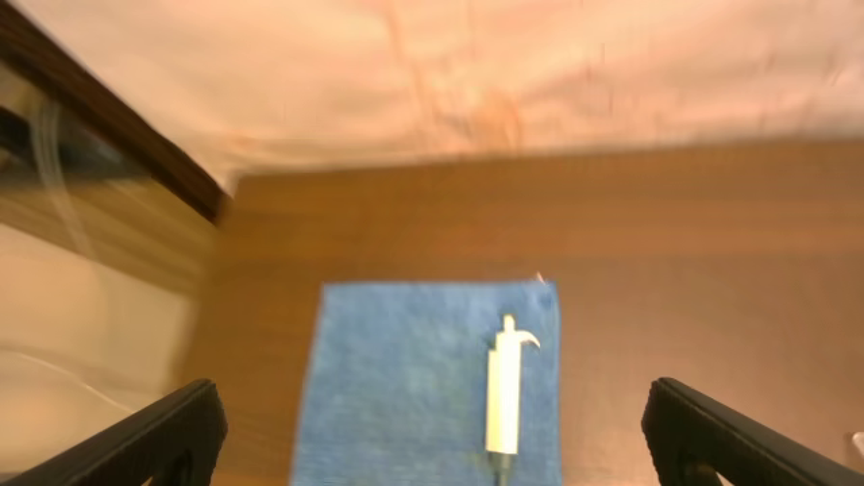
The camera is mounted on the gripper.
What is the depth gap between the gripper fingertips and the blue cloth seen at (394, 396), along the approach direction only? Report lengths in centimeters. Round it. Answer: 29
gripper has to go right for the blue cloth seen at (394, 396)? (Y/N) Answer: N
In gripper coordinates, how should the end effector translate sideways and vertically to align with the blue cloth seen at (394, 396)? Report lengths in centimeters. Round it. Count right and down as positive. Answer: (-5, 30)
